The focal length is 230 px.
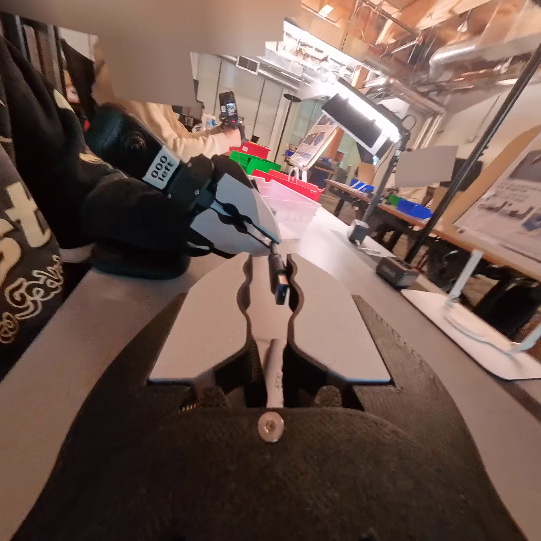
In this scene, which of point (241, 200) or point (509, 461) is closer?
point (241, 200)

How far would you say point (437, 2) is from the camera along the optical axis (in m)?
3.197

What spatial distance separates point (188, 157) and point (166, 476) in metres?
0.969

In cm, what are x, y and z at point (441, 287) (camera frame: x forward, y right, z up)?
(222.9, 167.5, -17.0)

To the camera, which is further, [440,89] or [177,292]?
[440,89]

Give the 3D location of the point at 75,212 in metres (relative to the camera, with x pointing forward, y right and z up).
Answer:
(0.327, -0.281, 0.083)

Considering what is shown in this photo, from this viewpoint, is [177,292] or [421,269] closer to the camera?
[177,292]

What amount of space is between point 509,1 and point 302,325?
16.140 ft

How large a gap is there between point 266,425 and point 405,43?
6.002m

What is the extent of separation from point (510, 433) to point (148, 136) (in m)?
0.495

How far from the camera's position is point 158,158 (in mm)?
219

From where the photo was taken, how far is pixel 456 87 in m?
4.066

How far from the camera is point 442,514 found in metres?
0.039

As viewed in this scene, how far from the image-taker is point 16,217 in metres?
0.226

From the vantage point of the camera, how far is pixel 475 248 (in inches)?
16.81

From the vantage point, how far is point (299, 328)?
0.259 feet

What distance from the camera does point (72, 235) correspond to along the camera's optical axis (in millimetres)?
340
